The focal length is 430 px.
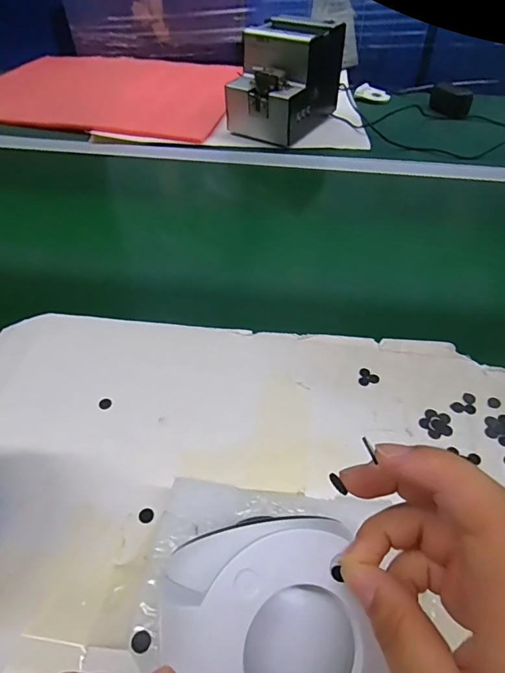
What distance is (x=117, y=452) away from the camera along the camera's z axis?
347mm

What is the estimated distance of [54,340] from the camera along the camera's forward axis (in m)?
0.42

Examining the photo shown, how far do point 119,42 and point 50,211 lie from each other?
0.43 meters

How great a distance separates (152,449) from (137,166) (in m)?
0.91

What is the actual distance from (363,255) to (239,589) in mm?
1161

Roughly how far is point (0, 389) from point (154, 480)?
16.7cm

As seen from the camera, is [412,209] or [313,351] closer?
[313,351]

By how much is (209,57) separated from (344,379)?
96.6 centimetres

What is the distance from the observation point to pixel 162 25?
3.236 ft

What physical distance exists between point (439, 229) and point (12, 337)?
1078 millimetres

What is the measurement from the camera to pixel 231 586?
0.17m

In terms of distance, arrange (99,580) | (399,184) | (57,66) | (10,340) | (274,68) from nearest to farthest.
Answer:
(99,580), (10,340), (274,68), (57,66), (399,184)

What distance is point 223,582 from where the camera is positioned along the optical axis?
16.6cm

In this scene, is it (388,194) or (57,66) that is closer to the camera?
(57,66)

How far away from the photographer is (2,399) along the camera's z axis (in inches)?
14.77

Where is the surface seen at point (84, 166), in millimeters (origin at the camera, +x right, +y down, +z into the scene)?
(-393, -398, 1015)

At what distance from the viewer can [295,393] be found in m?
0.38

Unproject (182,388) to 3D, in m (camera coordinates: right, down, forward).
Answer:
(-0.061, 0.046, 0.380)

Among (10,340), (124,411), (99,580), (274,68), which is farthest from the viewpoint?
(274,68)

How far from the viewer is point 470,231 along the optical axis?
44.27 inches

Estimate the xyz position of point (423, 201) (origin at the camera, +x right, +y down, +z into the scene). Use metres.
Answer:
(0.456, -0.359, 1.155)

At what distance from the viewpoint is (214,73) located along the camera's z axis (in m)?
1.04
